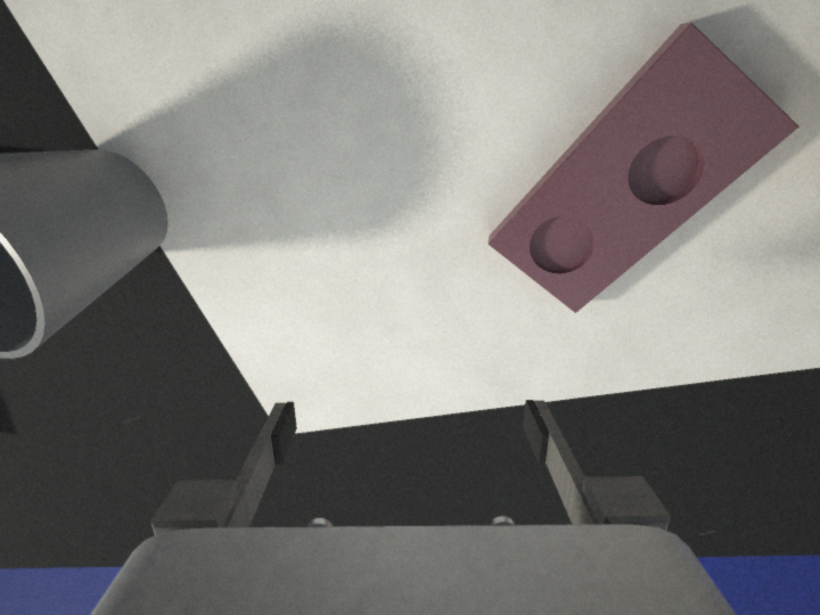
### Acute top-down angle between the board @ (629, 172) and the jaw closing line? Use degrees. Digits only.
54

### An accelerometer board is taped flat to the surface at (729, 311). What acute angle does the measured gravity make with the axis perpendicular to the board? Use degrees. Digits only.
0

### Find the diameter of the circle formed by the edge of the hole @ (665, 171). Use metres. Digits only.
0.023

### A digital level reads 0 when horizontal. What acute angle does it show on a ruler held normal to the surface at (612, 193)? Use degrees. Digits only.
90

